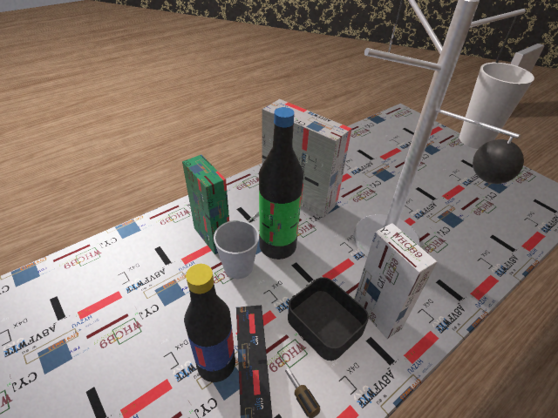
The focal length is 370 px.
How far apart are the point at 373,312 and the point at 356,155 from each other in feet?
1.61

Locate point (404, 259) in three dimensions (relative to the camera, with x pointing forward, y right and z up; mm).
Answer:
(509, 172, -70)

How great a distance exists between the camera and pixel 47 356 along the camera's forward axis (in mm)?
581

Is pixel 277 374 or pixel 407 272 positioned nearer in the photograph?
pixel 407 272

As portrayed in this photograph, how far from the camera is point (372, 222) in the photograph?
798 mm

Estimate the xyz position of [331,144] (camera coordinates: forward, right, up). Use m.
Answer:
(0.693, 0.098, 0.121)

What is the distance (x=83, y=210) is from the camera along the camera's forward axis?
1.72 meters

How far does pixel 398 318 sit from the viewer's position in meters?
0.58

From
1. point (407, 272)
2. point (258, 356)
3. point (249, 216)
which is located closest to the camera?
point (407, 272)

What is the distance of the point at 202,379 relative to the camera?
564 mm

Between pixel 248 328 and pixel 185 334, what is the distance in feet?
0.37

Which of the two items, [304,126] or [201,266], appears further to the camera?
[304,126]

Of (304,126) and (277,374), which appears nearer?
(277,374)

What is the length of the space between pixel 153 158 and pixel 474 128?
69.30 inches

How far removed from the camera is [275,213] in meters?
0.65

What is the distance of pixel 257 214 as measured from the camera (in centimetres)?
82.1

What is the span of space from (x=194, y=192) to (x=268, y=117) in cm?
22.1

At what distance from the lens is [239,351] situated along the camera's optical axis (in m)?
0.56

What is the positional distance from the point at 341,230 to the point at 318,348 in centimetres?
28.2

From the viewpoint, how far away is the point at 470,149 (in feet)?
3.40

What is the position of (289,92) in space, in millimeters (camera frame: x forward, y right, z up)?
(2628, 77, 821)

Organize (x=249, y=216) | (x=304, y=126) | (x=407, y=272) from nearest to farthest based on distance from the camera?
1. (x=407, y=272)
2. (x=304, y=126)
3. (x=249, y=216)

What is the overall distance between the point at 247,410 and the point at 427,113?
0.50 m
